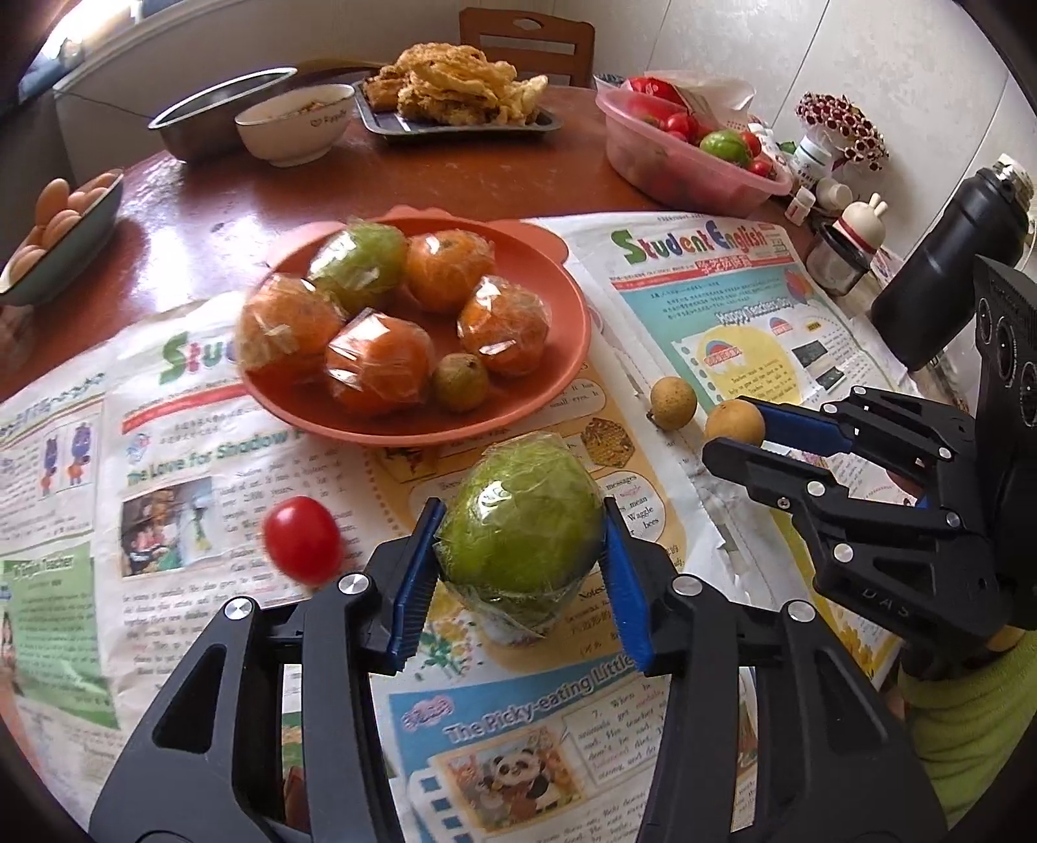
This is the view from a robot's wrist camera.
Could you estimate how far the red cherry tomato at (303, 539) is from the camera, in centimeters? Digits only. 10.9
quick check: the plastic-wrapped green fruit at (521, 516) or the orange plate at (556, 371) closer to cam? plastic-wrapped green fruit
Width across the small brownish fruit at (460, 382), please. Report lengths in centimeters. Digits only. 2.2
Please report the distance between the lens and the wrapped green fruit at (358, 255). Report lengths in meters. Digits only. 0.152
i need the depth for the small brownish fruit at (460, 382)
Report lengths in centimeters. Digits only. 14.9
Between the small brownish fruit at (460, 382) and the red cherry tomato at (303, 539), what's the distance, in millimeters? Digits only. 80
